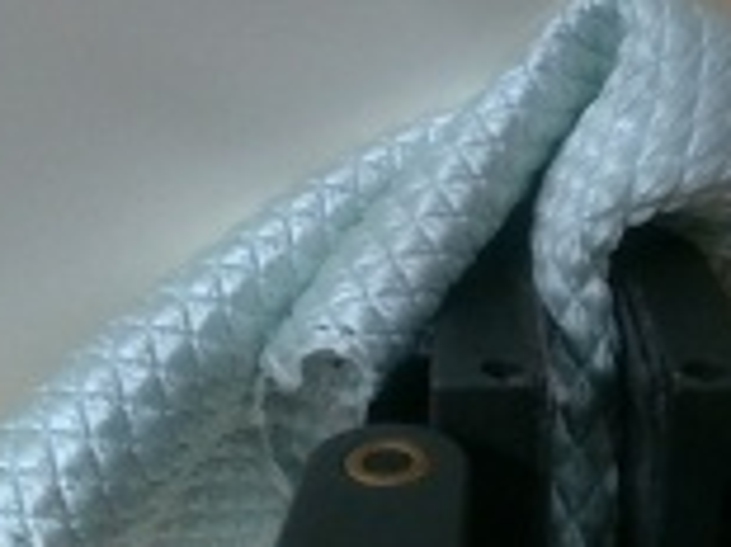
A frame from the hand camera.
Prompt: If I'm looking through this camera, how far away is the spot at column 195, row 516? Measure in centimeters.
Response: 10.7 centimeters.

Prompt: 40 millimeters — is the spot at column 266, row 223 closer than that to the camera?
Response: No.

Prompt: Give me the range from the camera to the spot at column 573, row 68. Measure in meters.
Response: 0.092 meters.

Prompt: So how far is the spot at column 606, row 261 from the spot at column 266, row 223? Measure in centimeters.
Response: 3.1 centimeters.

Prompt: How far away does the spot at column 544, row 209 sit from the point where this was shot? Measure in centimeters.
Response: 9.3 centimeters.

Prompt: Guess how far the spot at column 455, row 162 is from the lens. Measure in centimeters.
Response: 9.1 centimeters.

